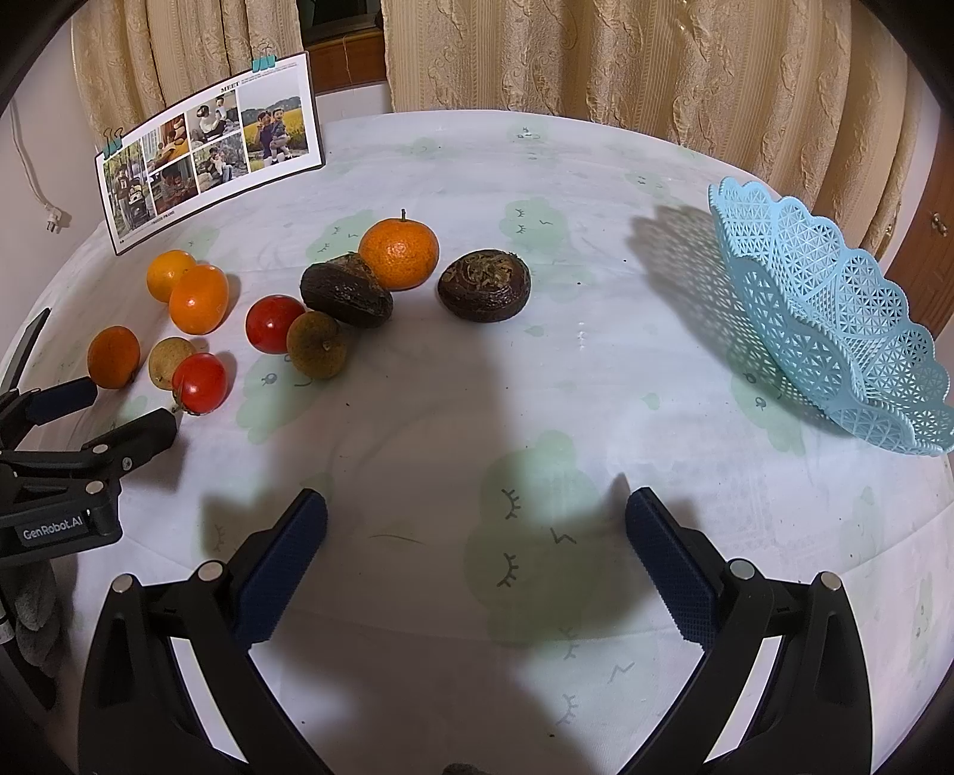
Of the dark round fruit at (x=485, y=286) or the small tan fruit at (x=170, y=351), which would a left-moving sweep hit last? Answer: the small tan fruit
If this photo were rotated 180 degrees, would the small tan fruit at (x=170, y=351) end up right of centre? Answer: yes
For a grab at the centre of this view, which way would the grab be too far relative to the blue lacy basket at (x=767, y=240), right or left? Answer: left
